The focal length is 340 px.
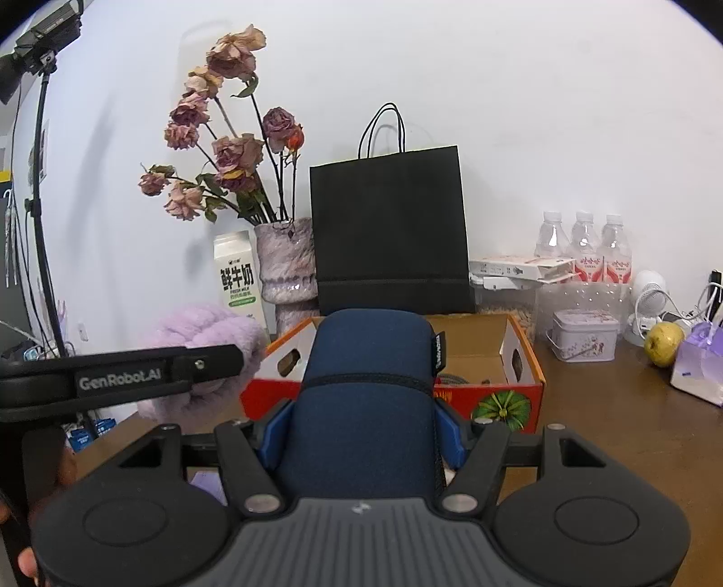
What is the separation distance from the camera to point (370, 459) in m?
0.097

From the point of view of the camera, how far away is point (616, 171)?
0.425 meters

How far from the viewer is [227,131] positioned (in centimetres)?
64.0

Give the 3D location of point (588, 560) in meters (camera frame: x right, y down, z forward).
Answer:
(0.036, 0.037, 0.034)

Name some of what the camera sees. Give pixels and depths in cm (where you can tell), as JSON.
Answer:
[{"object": "yellow-green apple", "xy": [664, 343]}, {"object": "navy fabric pouch", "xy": [366, 398], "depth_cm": 11.4}, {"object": "lilac tissue pack", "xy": [701, 366]}, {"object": "brown wooden counter", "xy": [610, 443], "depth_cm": 25.8}, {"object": "small patterned tin", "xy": [583, 334], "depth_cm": 41.9}, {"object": "light stand", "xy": [36, 191]}]

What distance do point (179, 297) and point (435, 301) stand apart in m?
0.715

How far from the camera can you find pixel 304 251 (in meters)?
0.564

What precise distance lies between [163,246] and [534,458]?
99.1cm

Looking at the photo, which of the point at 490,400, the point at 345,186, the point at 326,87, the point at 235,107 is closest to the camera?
the point at 490,400

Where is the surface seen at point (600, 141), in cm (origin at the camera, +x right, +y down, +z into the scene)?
(42.1, -32.7, 41.8)

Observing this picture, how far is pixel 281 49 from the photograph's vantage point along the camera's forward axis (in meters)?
0.538

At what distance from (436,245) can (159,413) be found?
42.4cm

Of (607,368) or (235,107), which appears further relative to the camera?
(235,107)

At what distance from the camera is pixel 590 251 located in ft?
1.532

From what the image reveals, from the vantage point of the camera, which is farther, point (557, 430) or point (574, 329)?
point (574, 329)

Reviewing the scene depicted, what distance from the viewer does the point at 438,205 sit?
0.457 metres

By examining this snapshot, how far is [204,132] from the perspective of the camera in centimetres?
65.4

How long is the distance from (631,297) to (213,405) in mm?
619
